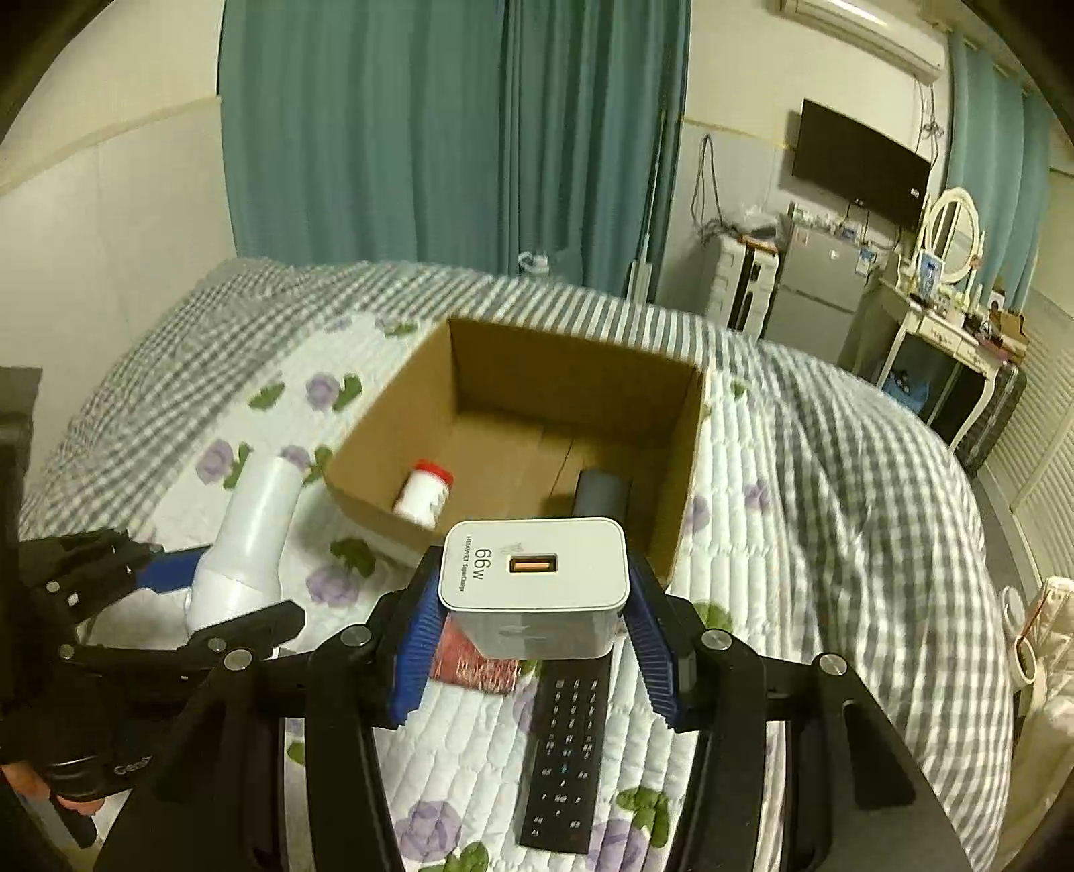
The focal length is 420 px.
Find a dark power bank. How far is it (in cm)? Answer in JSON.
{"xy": [601, 494], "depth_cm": 31.1}
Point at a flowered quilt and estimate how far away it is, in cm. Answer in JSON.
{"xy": [806, 537], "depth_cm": 29.1}
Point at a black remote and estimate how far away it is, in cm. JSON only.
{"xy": [568, 742], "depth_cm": 20.8}
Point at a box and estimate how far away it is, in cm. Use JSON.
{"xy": [390, 437], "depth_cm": 30.4}
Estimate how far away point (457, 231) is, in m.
1.725
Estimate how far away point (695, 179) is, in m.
1.588
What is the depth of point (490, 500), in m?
0.351
